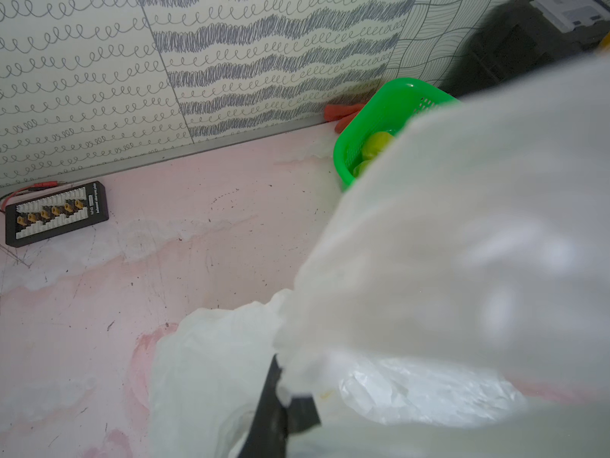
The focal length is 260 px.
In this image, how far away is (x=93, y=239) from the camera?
15.91 inches

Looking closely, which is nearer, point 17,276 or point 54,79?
point 54,79

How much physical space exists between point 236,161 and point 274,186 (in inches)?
3.57

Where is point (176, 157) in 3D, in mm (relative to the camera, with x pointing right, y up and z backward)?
(-259, 135, -495)

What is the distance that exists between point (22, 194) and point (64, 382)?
322 mm

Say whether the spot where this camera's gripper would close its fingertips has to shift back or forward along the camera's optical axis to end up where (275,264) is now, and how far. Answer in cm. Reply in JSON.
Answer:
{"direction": "forward", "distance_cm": 33.7}

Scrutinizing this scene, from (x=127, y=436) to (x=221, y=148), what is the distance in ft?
1.463

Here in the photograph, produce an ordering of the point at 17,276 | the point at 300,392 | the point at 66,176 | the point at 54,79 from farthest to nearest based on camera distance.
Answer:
the point at 66,176 > the point at 17,276 > the point at 54,79 > the point at 300,392

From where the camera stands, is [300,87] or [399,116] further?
[399,116]

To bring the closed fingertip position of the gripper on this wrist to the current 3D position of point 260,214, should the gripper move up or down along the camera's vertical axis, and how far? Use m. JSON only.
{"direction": "up", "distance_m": 0.074}

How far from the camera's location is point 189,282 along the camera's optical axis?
404mm

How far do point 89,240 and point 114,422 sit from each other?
0.257 metres

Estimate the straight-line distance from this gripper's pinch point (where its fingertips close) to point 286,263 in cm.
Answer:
34.1

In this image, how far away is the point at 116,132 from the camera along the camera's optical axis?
42.6 cm

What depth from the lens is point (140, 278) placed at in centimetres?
39.5

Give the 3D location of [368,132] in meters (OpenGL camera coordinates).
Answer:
(0.117, 0.171, -0.490)

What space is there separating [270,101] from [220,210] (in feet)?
0.732

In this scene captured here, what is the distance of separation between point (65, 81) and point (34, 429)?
0.437m

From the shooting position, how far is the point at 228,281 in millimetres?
413

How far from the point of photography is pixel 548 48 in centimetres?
44.6

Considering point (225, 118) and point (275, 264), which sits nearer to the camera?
point (275, 264)

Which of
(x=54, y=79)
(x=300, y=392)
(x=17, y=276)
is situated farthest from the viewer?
(x=17, y=276)

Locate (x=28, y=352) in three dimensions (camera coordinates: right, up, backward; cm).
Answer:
(-39.4, -16.4, -34.0)

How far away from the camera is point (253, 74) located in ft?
1.410

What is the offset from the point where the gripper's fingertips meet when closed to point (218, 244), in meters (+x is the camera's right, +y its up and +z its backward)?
(-0.143, 0.024, -0.335)

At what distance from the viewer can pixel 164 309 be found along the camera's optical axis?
0.385 meters

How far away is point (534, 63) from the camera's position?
0.464 meters
